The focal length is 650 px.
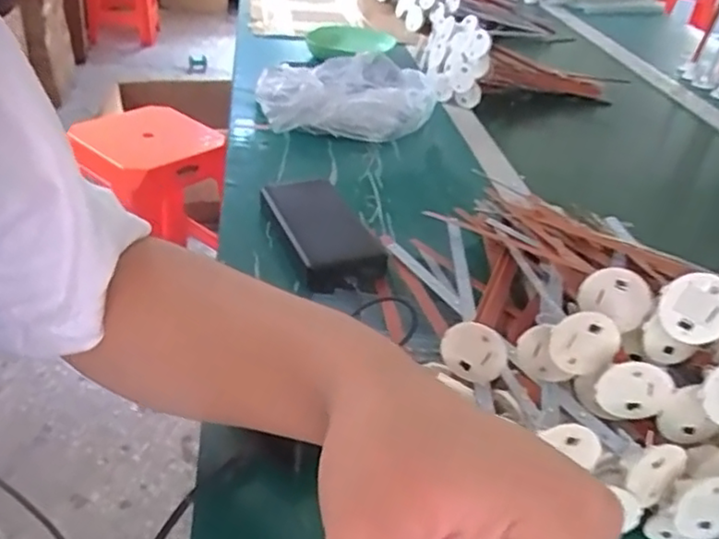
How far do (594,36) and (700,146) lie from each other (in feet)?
2.156

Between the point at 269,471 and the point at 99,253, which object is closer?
the point at 99,253

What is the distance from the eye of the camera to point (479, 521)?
0.178 meters

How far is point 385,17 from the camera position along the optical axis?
138.9cm

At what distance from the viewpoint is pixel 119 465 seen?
1260mm

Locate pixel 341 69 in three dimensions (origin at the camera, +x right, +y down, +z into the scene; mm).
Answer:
(-25, -263, 854)

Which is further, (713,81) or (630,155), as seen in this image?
(713,81)

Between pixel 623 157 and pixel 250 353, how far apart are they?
0.975 m

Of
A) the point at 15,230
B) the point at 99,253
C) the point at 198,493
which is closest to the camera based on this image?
the point at 15,230

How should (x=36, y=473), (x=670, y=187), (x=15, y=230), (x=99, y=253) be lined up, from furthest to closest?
(x=36, y=473)
(x=670, y=187)
(x=99, y=253)
(x=15, y=230)

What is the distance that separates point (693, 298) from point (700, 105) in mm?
977

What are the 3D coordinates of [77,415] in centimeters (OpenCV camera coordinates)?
(-61.0, 31.6, 137.0)

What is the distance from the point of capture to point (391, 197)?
68.7 centimetres

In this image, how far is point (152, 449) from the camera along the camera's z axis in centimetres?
129.5

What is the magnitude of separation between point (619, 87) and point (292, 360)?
101.0cm

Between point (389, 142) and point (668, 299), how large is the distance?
516 millimetres

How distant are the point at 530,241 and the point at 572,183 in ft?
2.047

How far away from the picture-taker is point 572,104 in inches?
43.33

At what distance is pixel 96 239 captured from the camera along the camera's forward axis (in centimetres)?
31.7

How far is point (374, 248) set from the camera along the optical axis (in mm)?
585

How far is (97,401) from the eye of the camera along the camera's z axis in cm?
139.9

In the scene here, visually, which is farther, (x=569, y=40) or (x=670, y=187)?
(x=569, y=40)

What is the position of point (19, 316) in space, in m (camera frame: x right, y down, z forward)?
(-0.177, 0.024, 0.330)
